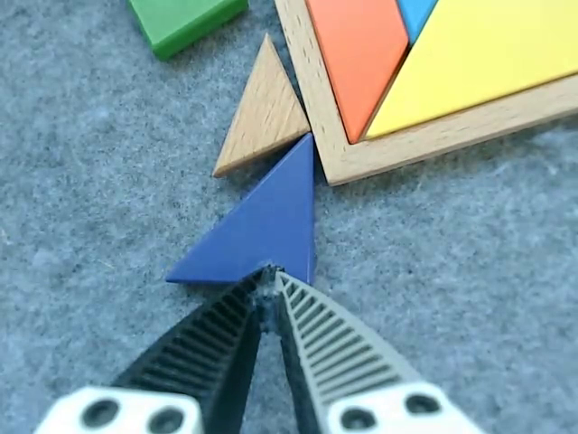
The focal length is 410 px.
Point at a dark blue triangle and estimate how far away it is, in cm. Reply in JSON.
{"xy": [267, 231], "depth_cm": 12.3}
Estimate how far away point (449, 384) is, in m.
0.122
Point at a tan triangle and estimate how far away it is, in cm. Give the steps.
Location: (269, 119)
Opposite edges: (239, 104), (308, 131)
Size in pixels = √((308 − 239)² + (131 − 104)²) = 74 px
Physical size ≈ 2.3 cm
Distance = focal length × physical size ÷ size in pixels = 410 × 2.3 ÷ 74 = 12.7 cm
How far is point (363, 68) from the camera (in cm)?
12.1
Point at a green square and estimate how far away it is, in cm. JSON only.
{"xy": [172, 23], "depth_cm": 13.1}
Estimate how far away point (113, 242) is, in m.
0.140
